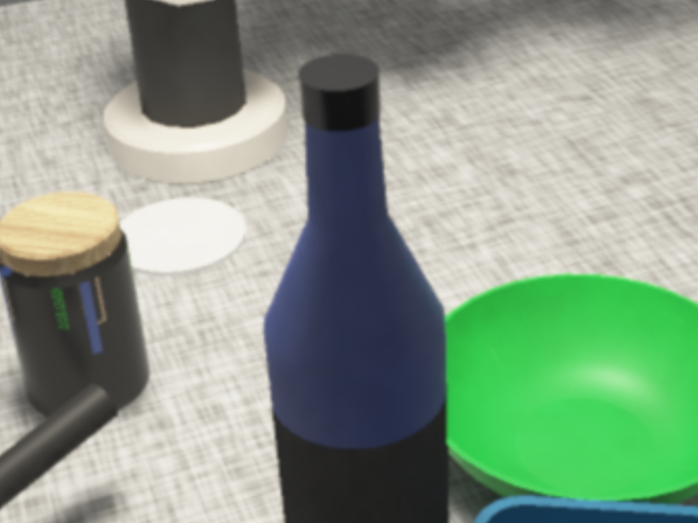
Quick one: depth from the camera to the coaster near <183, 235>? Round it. 93 centimetres
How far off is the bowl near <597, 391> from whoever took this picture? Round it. 77 centimetres
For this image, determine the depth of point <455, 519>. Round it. 70 centimetres
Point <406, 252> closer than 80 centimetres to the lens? yes
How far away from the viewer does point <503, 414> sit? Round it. 75 centimetres
